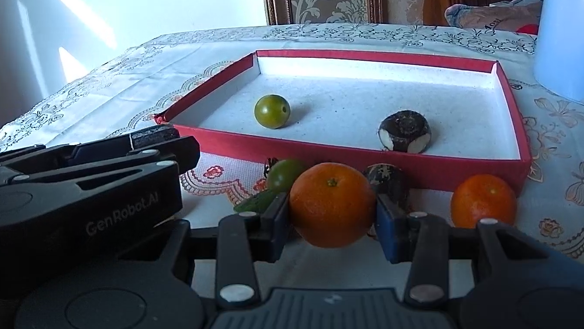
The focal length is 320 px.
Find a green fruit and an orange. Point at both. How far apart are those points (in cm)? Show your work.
Green fruit: pixel (272, 110), depth ≈ 29.7 cm
Orange: pixel (330, 198), depth ≈ 12.5 cm
Offset in the image plane ≈ 6.8 cm
Depth offset = 29.7 - 12.5 = 17.2 cm
Total distance = √(offset in the image plane² + depth offset²) = √(6.8² + 17.2²) = 18.5 cm
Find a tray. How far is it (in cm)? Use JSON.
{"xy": [340, 94], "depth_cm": 36.4}
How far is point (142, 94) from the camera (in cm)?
43.0
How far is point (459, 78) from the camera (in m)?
0.35
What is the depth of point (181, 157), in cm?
15.9
